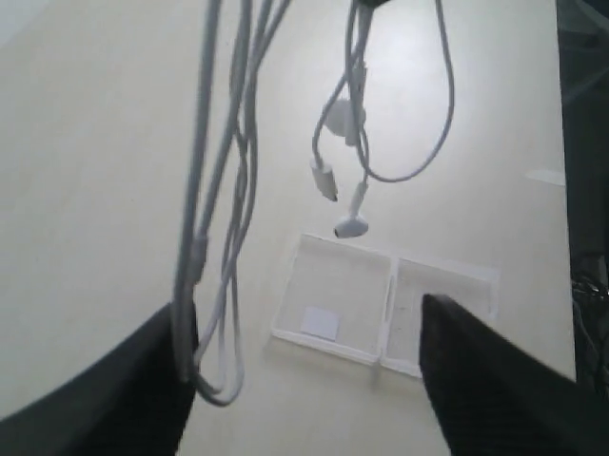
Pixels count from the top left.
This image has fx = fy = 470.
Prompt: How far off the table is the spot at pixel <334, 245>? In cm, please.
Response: 0.0 cm

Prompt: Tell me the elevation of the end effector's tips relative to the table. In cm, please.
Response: 27.7 cm

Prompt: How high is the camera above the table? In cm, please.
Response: 39.3 cm

